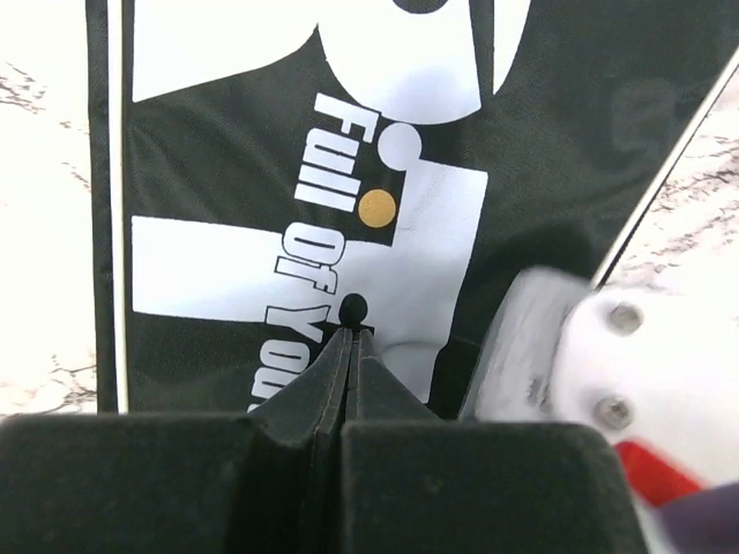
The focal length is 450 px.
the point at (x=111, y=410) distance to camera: 15 cm.
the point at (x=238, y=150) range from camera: 14 cm.
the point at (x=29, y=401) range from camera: 15 cm.
